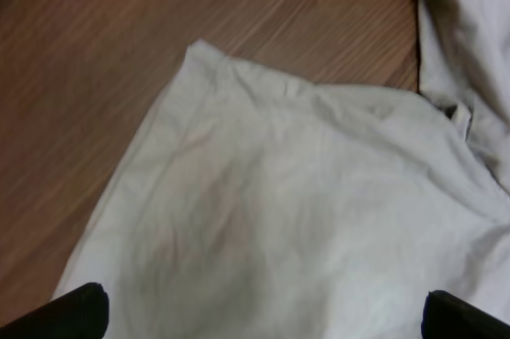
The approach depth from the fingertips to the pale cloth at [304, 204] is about 16.9 cm.
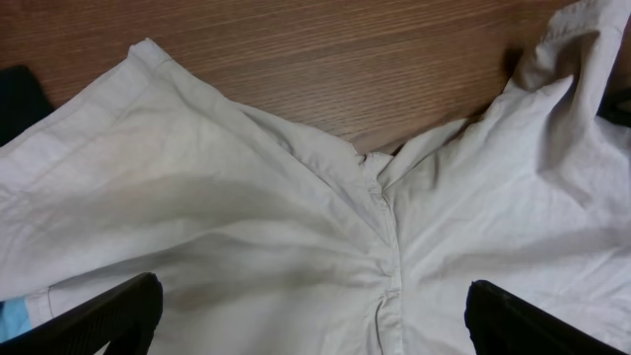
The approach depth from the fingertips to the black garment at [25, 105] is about 18.7 cm.
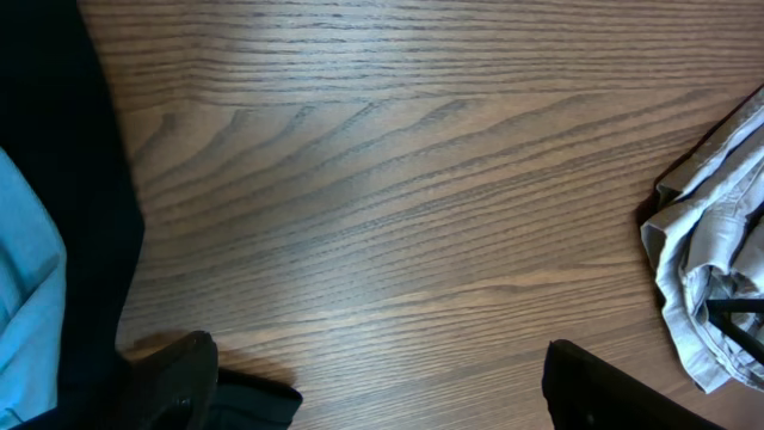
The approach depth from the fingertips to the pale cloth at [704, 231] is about 18.0 cm.
